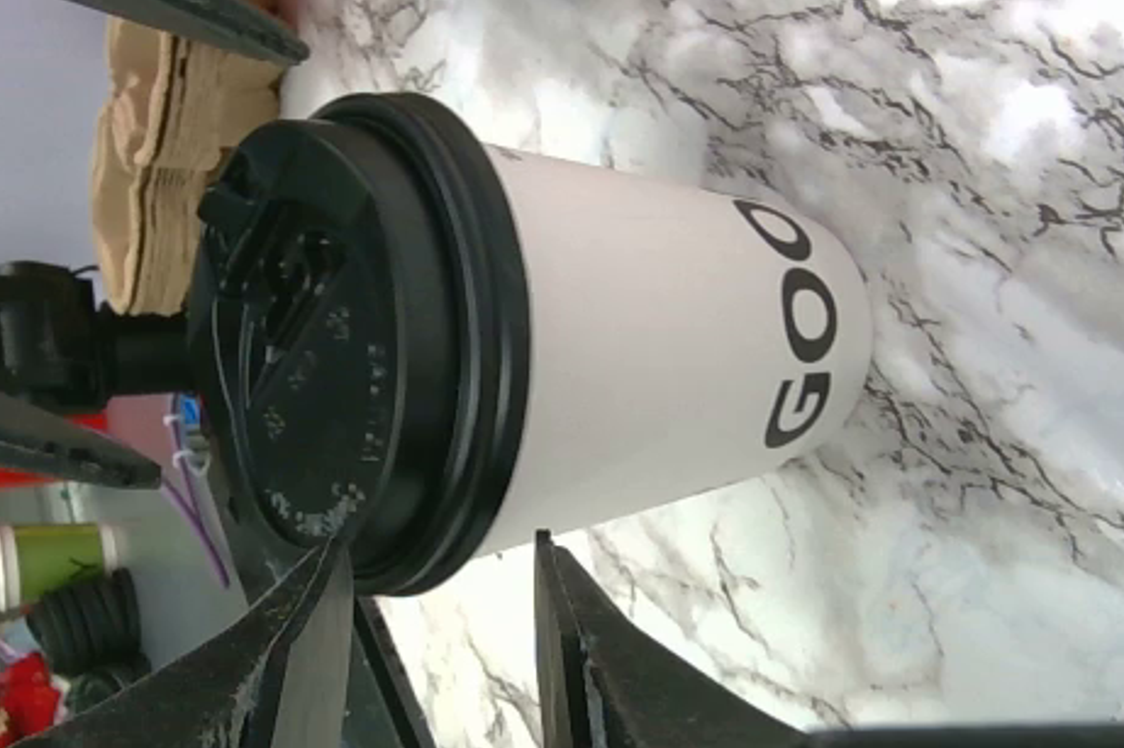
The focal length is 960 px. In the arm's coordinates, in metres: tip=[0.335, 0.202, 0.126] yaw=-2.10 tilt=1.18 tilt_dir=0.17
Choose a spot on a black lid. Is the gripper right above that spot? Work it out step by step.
Black lid: at (362, 281)
Where the gripper would land: (453, 568)
Offset right in the picture ≈ -0.009 m
Offset up in the picture ≈ 0.045 m
Picture right, in the arm's axes = (cos(yaw), sin(yaw)) = (cos(-2.10), sin(-2.10)) = (-0.505, -0.863)
Picture up, in the arm's axes = (-sin(yaw), cos(yaw)) = (0.863, -0.505)
Move = offset right * picture right + offset up * picture up = -0.009 * (-0.505, -0.863) + 0.045 * (0.863, -0.505) = (0.043, -0.015) m
New position = tip + move = (0.335, 0.202) + (0.043, -0.015) = (0.378, 0.187) m
Distance to move = sqrt(0.043^2 + (-0.015)^2) = 0.046 m
Lined up (within 0.02 m)? 0.046 >= 0.02, so no
